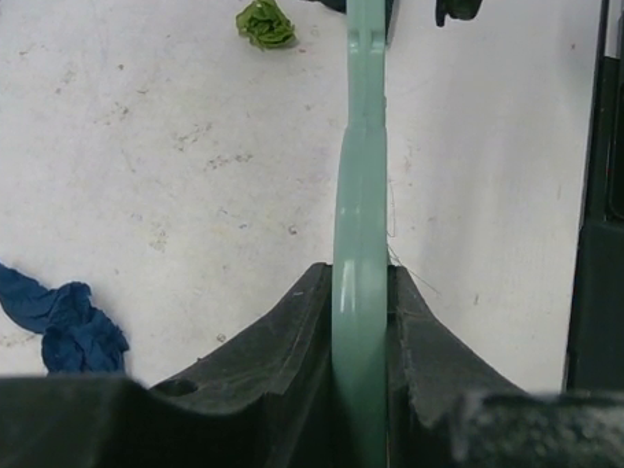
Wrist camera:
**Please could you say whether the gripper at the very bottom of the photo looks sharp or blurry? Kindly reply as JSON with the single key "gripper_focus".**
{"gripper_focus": "blurry"}

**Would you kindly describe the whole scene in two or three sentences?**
A long, smooth, pale teal object runs vertically through the middle of the view, between dark gripper fingers at the bottom. Beneath it is a whitish surface with scattered marks, with a crumpled blue item on the left and a crumpled green one near the top. A dark edge runs down the right side.

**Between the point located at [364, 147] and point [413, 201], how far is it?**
~265 mm.

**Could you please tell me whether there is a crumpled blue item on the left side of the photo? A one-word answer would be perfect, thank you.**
Yes

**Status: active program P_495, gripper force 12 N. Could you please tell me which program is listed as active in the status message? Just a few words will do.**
Program P_495

